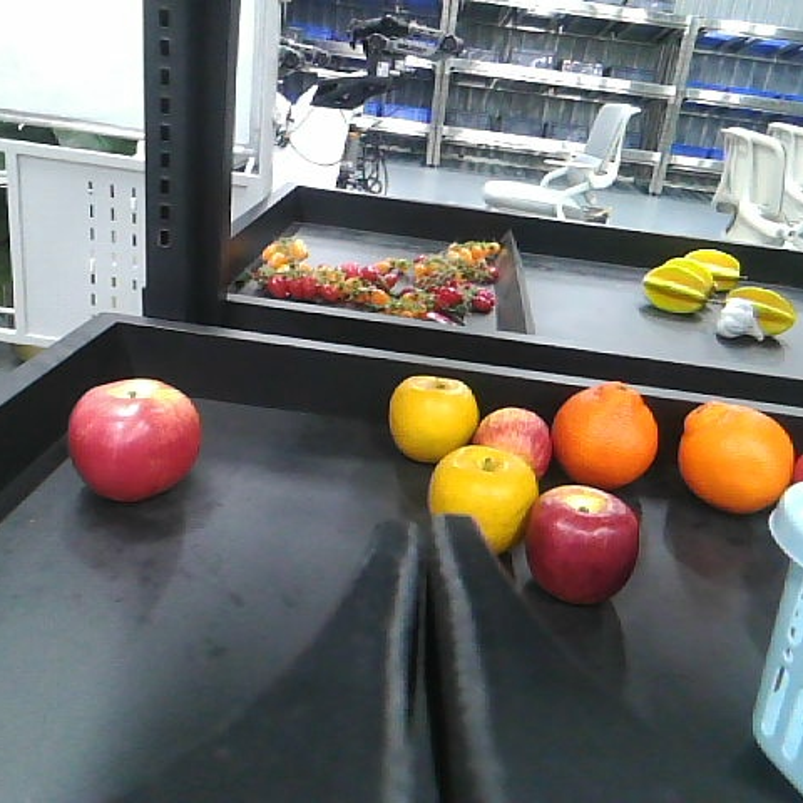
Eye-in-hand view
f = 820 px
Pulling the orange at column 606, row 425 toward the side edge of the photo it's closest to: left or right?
right
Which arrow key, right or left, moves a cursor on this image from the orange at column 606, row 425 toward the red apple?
left
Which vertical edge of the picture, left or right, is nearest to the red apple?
left
